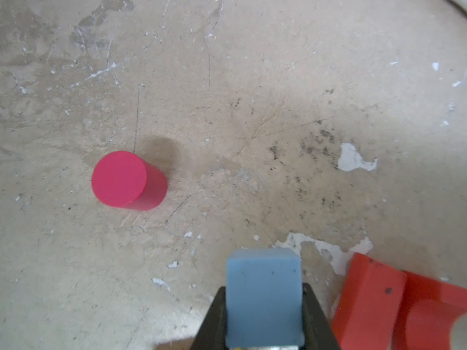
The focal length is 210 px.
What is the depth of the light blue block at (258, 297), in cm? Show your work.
Physical span ≈ 3.0 cm
Endpoints: (226, 299), (302, 296)
Span in pixels = sqrt((302 - 226)^2 + (299 - 296)^2) = 76 px
Distance from the camera = focal length * physical span / span in pixels = 210 * 3.0 / 76 = 8.3 cm
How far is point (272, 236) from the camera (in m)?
0.143
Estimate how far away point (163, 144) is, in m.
0.148
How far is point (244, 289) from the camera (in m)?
0.081
